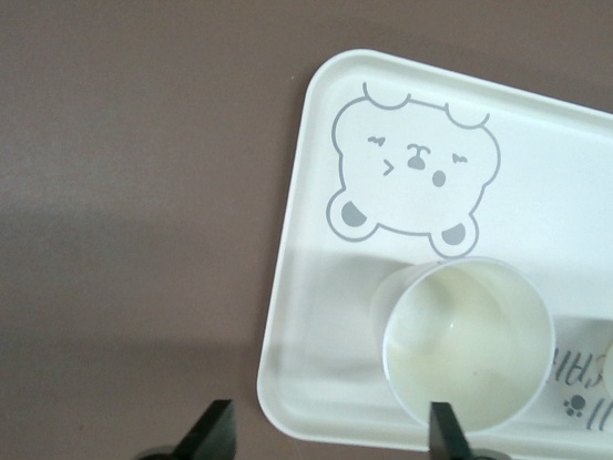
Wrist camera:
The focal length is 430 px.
Operator: Would a gripper nudging the tray at 425,163 straight to the image's vertical midline push it left or right?
Robot: left
Operator: Would shifting the gripper slightly rightward, as seen by the camera, bring it nearer to the cup at 463,329?
Robot: yes
Operator: For a person standing where the camera is and facing the same way, which hand, right or left, is nearer to the cup at 463,329?
Robot: right
